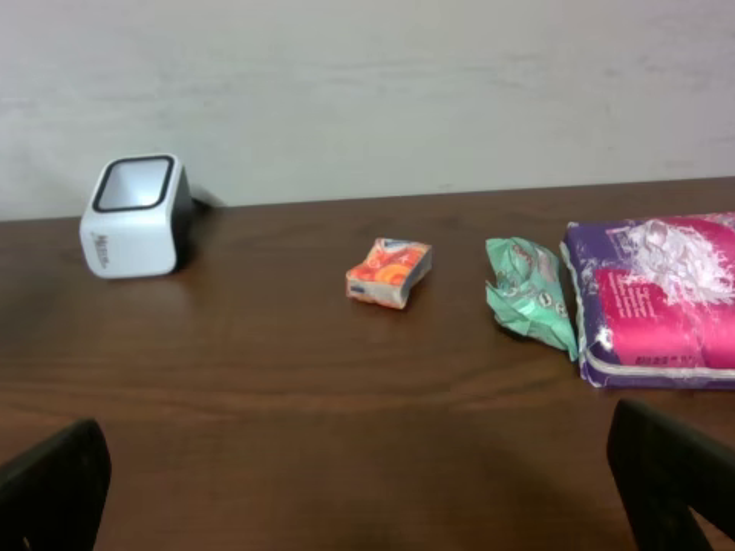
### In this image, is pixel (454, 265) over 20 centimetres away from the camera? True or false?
true

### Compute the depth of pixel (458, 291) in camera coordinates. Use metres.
Around 0.438 metres.

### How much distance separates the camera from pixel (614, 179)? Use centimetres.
It's about 62.0 centimetres away.

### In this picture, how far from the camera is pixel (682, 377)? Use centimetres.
Maybe 31.1 centimetres.

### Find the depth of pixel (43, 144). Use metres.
Pixel (43, 144) sits about 0.575 metres away.

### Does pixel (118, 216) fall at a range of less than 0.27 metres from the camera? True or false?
false

